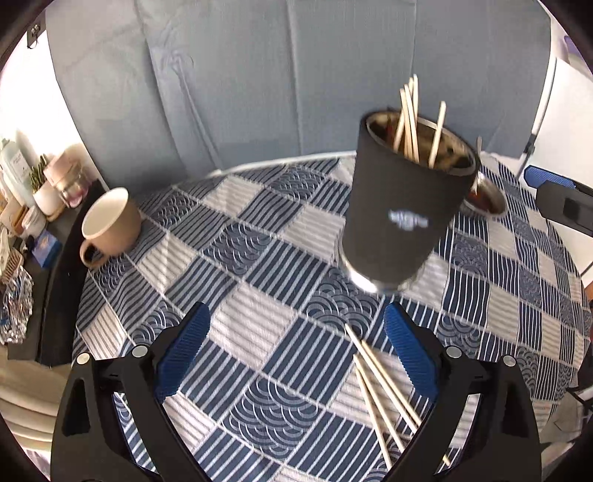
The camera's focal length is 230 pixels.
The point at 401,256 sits twenty centimetres from the camera.
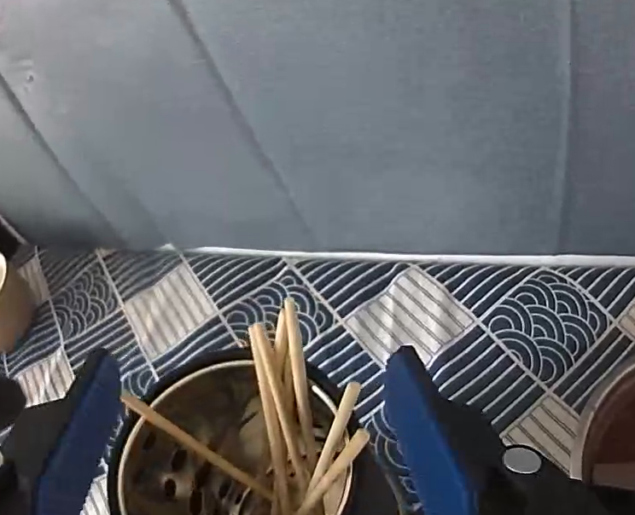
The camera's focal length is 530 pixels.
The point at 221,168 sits thirty-eight centimetres from the camera.
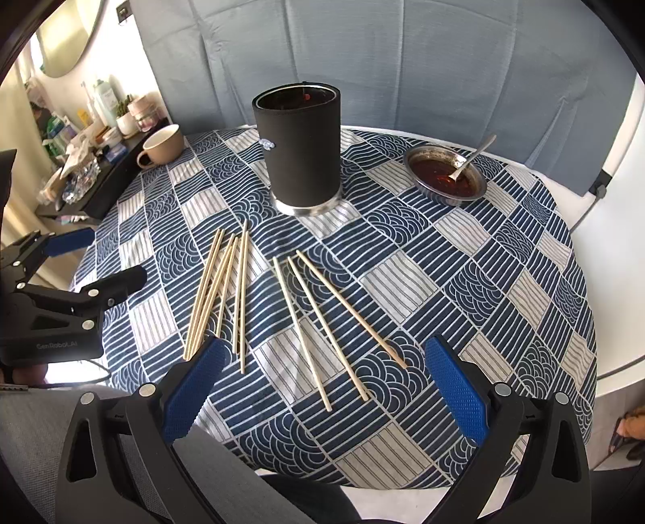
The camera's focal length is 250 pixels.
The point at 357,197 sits thirty-seven centimetres from the camera.
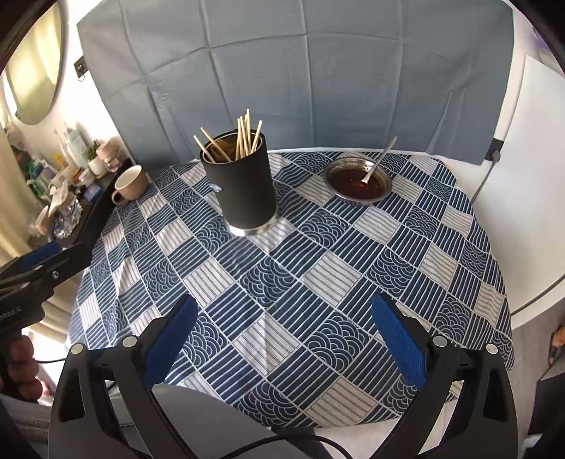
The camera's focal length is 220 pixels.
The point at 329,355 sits twenty-eight centimetres from the camera.
